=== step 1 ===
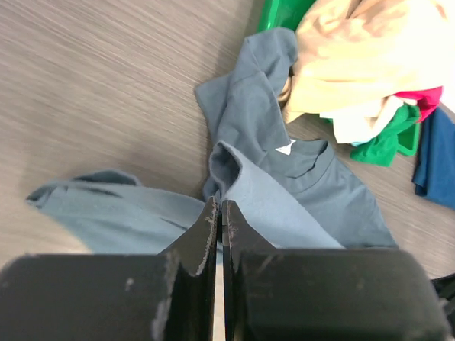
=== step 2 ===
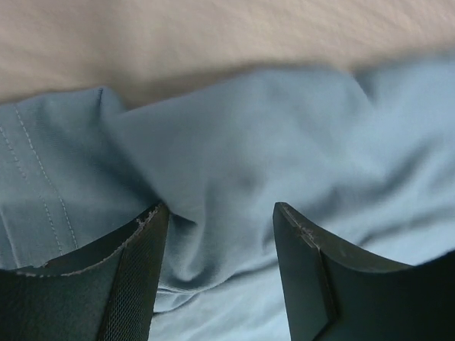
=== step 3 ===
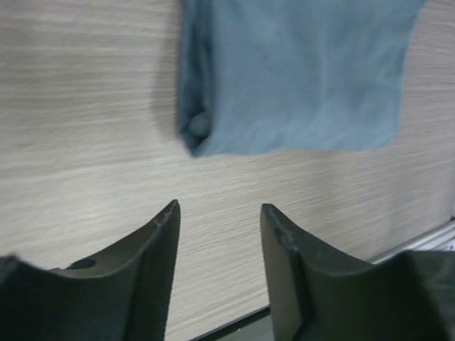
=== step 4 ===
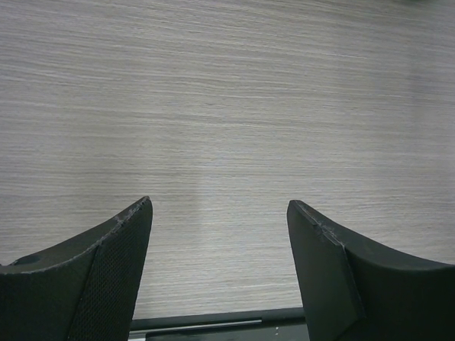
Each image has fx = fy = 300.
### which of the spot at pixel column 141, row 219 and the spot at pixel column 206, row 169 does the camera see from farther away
spot at pixel column 206, row 169

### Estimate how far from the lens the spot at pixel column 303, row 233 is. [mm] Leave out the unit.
122

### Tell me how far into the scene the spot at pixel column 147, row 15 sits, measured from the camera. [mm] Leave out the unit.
351

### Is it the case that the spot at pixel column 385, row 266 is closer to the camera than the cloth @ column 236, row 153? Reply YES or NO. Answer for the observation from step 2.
YES

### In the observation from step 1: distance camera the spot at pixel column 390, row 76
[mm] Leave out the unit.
388

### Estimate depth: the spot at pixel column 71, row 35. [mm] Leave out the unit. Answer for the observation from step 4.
331

